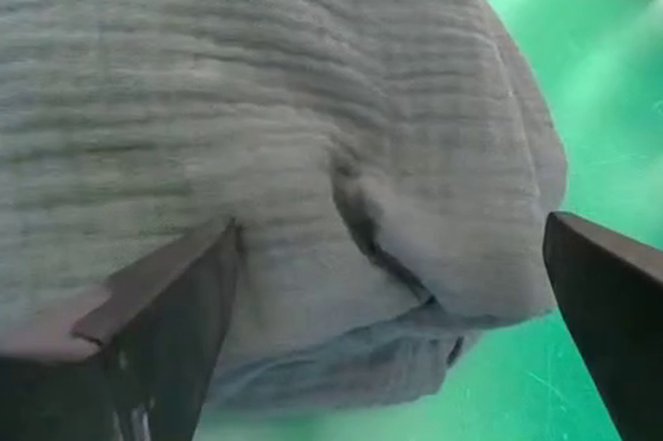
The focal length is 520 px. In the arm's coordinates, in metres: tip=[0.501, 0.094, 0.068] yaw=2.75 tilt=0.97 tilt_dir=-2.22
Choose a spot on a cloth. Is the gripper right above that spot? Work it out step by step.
Cloth: pixel (216, 48)
Spot straight below the gripper: (370, 260)
Gap right in the image ≈ -0.042 m
Gap up in the image ≈ 0.039 m
Image right, in the arm's axes = (cos(yaw), sin(yaw)) = (cos(2.75), sin(2.75)) = (-0.924, 0.382)
Image up, in the arm's axes = (-sin(yaw), cos(yaw)) = (-0.382, -0.924)
Move = gap right · image right + gap up · image up = -0.042 · (-0.924, 0.382) + 0.039 · (-0.382, -0.924) = (0.024, -0.052) m
New position = tip + move = (0.501, 0.094) + (0.024, -0.052) = (0.525, 0.042) m
Distance to move = √(0.024² + (-0.052)²) = 0.057 m
Lined up (within 0.02 m)? 0.057 ≥ 0.02, so no
